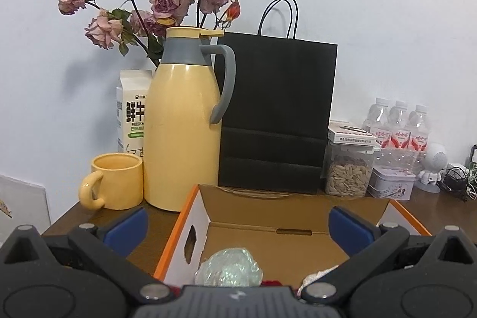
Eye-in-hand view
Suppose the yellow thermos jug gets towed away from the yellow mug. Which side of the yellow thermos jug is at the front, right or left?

right

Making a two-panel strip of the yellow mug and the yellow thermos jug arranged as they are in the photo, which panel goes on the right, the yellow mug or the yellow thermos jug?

the yellow thermos jug

